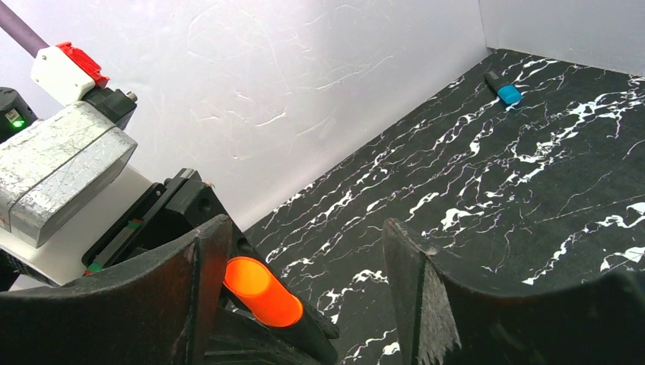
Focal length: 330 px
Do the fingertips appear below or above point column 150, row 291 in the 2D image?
Above
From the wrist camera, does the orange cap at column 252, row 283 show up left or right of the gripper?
Left
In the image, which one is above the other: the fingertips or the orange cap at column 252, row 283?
The fingertips
